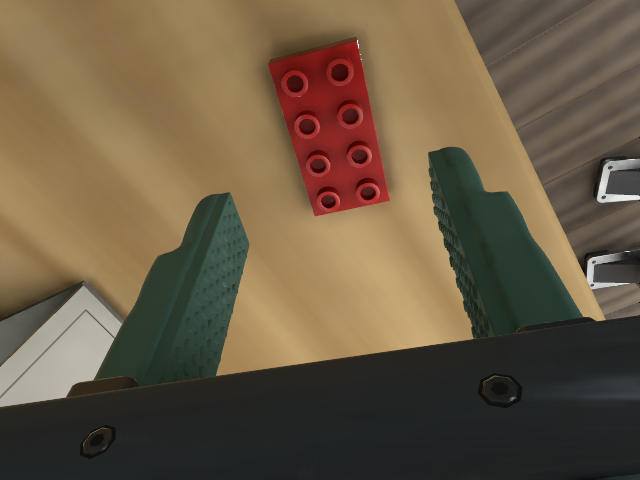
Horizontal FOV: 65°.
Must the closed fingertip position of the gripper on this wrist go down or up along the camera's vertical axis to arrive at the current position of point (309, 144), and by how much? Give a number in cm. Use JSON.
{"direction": "up", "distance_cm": 2.4}

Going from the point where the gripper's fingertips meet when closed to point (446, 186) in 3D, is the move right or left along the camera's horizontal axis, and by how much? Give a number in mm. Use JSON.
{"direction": "right", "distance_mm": 27}

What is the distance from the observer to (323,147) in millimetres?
191

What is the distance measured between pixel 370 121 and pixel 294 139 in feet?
0.10

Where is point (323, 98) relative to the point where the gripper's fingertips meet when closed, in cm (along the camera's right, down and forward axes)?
(-0.3, -3.9, 2.9)

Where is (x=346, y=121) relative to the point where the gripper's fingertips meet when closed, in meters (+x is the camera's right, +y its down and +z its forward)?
(0.006, -0.031, 0.031)

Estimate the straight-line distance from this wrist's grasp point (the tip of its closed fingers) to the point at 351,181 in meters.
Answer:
0.05

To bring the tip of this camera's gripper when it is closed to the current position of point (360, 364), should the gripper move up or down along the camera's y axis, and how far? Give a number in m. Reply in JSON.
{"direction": "down", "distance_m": 0.028}

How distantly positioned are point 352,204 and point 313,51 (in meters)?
0.06

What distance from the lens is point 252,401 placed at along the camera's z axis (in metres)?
0.06

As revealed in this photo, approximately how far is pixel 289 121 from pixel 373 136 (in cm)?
3.2

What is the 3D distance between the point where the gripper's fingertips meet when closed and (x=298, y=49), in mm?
62

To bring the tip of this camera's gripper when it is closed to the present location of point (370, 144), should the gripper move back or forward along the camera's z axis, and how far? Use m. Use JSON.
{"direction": "forward", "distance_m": 0.038}

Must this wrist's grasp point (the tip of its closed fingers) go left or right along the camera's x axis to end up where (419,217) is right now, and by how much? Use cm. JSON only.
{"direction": "right", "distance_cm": 3.8}

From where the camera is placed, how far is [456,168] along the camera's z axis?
12.9 centimetres

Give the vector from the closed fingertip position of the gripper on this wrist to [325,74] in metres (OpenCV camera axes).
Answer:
(-0.002, -0.046, 0.024)

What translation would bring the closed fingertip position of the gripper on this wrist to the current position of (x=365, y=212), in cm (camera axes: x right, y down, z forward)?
(1.5, 0.0, 6.2)

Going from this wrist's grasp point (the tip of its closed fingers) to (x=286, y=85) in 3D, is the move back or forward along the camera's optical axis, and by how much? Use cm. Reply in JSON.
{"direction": "forward", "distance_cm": 2.2}

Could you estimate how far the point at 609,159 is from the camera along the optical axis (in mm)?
972

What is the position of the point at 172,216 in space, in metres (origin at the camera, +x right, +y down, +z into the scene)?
(-0.064, -0.010, 0.218)
